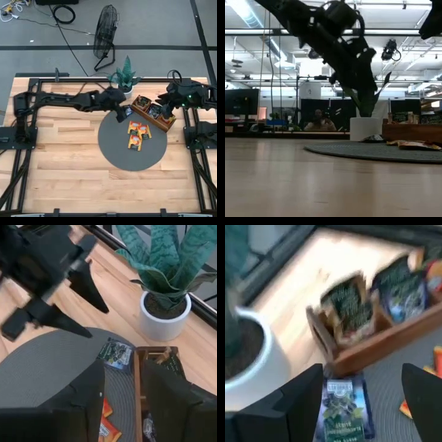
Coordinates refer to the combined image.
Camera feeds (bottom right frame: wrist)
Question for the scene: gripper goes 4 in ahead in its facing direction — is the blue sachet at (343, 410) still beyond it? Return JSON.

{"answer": false}

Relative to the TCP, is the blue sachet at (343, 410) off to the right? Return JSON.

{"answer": false}

